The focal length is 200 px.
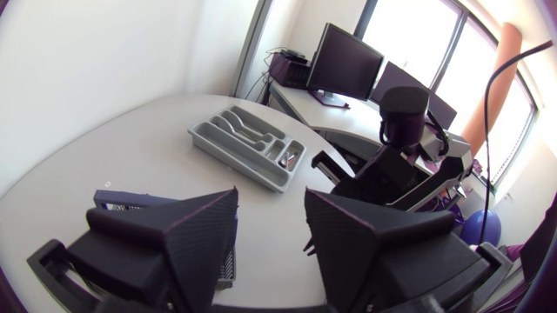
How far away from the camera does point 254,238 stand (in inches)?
17.06

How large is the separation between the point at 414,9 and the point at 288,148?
7.549ft

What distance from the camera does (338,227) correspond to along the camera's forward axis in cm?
6.3

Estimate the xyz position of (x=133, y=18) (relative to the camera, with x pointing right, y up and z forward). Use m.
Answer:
(-0.471, 0.425, 0.457)

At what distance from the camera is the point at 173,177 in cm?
49.5

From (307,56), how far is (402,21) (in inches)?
49.49

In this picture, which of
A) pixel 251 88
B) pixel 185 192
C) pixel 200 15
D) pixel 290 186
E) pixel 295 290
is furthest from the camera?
pixel 251 88

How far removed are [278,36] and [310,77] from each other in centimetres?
82.4

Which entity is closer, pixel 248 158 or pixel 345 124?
pixel 248 158

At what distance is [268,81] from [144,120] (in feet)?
3.33

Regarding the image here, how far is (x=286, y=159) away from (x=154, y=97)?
642 mm

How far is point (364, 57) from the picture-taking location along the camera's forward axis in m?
1.27

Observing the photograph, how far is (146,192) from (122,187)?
0.07m

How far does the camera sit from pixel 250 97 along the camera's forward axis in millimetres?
1518

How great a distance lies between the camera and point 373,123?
1.45 meters

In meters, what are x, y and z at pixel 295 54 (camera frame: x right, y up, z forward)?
(0.183, 0.640, 1.335)

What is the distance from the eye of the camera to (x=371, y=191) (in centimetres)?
19.8

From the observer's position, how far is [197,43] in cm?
84.9

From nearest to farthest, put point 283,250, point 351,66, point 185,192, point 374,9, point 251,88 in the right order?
1. point 283,250
2. point 185,192
3. point 351,66
4. point 251,88
5. point 374,9

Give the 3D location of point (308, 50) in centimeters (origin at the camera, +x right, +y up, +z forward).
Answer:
(42.2, 100.7, 199.1)

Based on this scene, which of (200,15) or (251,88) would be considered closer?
(200,15)

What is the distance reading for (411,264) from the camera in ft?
0.10
